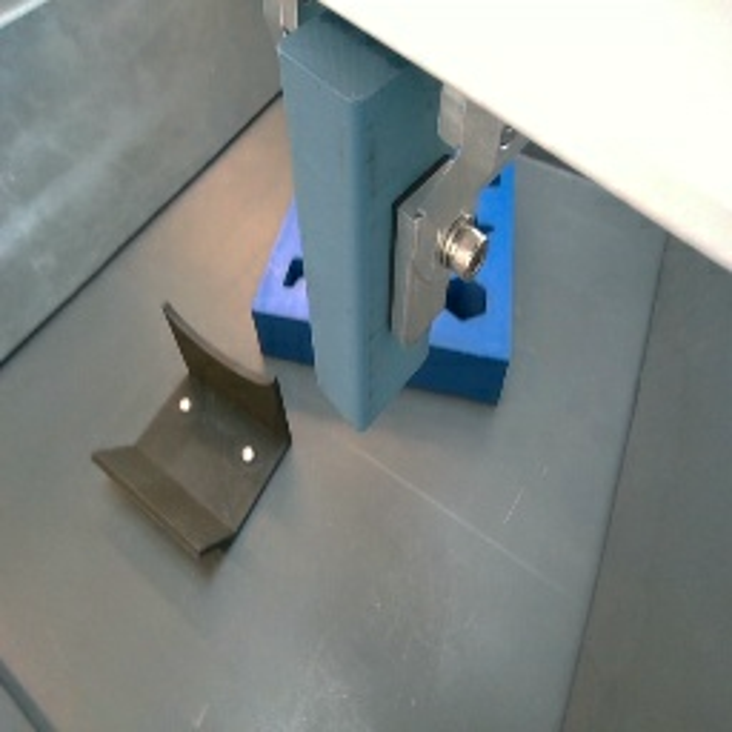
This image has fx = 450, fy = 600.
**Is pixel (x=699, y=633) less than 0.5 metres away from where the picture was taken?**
Yes.

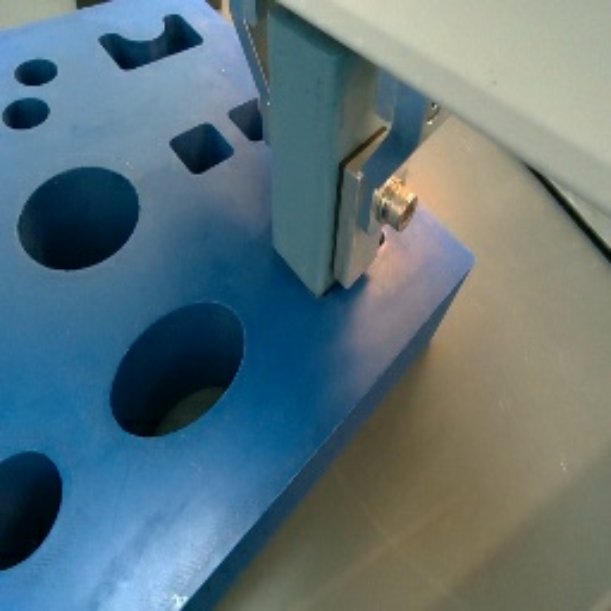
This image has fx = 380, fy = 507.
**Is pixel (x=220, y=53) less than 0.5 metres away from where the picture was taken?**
Yes.

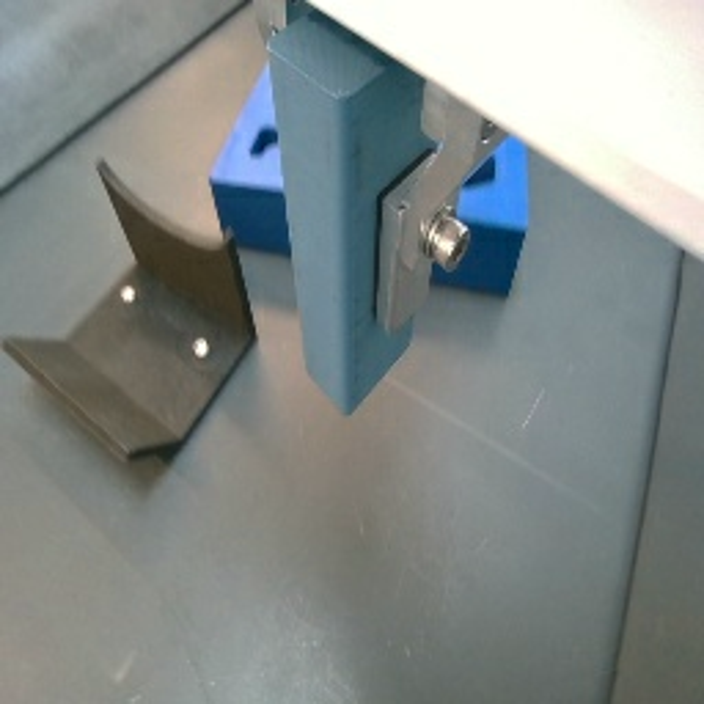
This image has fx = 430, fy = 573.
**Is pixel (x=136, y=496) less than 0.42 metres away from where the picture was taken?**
Yes.

